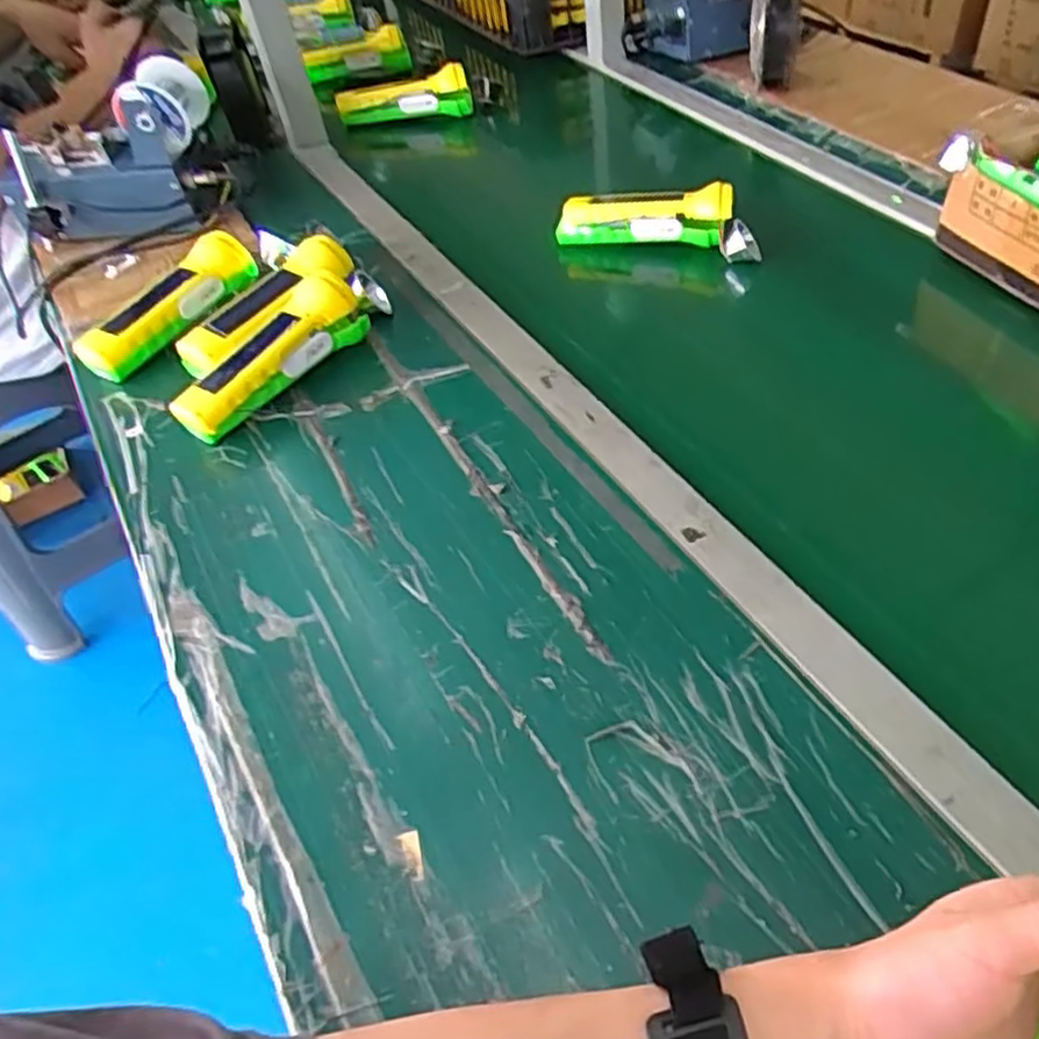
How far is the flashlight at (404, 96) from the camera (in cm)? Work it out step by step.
Edges: (341, 120), (469, 85)
Real size ≈ 16.0 cm
Size in the image = √((469 − 341)² + (120 − 85)²) = 133 px
Focal length ≈ 790 px
Distance from the camera = focal length × real size / size in the image = 790 × 16.0 / 133 = 95.0 cm
